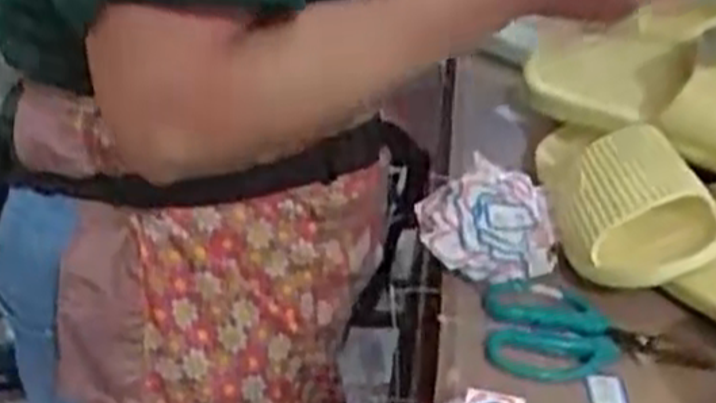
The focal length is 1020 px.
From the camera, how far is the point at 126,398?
68.5 centimetres

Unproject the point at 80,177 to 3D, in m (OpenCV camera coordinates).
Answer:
(-0.174, -0.015, 0.635)

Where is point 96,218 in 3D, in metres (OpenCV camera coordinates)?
(-0.162, 0.011, 0.630)

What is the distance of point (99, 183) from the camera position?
628 mm

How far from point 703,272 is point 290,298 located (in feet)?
0.89

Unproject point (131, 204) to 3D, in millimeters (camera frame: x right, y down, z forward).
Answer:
(-141, 2, 635)

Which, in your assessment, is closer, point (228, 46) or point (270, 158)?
point (228, 46)

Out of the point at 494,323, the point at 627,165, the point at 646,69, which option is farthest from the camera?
the point at 646,69

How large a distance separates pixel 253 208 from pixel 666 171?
32.2cm

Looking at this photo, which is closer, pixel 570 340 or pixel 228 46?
pixel 228 46

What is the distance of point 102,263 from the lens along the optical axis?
633mm

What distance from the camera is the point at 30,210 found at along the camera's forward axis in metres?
0.66

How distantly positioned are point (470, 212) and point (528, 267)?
5.7 cm

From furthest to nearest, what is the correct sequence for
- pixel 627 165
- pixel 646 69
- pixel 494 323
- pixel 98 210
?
pixel 646 69 > pixel 627 165 > pixel 494 323 > pixel 98 210

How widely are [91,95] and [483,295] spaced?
0.30m

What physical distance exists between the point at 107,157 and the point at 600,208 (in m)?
0.38

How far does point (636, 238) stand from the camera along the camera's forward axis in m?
0.72

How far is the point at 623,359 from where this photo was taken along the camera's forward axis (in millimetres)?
682

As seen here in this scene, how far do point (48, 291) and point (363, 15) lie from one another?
0.930 feet

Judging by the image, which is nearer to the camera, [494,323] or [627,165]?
[494,323]

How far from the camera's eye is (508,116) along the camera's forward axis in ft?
3.41

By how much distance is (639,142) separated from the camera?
77.8 centimetres

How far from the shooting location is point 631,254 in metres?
0.73
